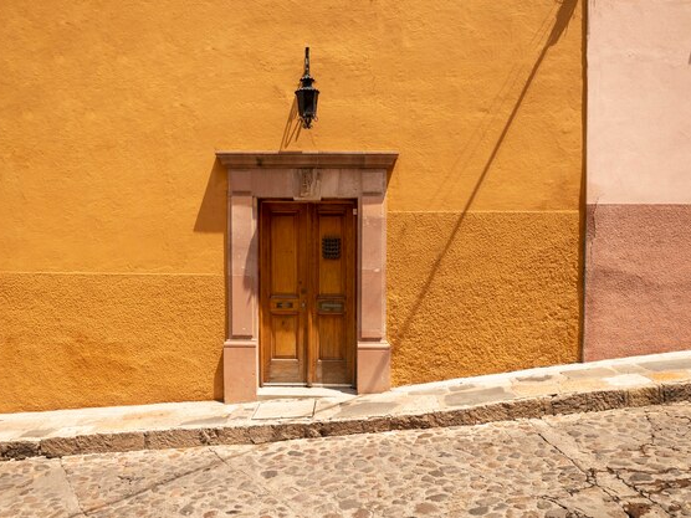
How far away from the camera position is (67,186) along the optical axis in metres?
5.95

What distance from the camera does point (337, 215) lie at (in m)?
6.16

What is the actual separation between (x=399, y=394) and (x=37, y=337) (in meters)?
3.87

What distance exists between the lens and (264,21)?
5.91 metres

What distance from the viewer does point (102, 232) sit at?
19.5ft

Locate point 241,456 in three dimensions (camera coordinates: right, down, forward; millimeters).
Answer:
(-913, 1739, 4950)

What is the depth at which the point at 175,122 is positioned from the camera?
19.4 ft

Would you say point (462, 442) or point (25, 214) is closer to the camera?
point (462, 442)

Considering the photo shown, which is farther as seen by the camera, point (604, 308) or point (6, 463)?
point (604, 308)

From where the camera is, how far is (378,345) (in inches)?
233

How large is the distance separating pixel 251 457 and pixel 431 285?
8.26 feet

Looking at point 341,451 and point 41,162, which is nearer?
point 341,451

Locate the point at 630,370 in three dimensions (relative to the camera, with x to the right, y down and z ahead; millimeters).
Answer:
(2969, 1165, 5801)

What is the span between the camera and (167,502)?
417cm

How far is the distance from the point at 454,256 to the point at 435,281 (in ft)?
1.09

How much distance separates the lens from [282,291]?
20.3 feet

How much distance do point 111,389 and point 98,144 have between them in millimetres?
2596

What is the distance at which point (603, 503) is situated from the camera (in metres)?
3.70

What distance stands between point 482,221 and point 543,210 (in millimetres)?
689

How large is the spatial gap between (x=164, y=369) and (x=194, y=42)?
11.4 feet

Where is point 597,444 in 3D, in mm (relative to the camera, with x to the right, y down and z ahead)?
(2086, 1535, 4621)
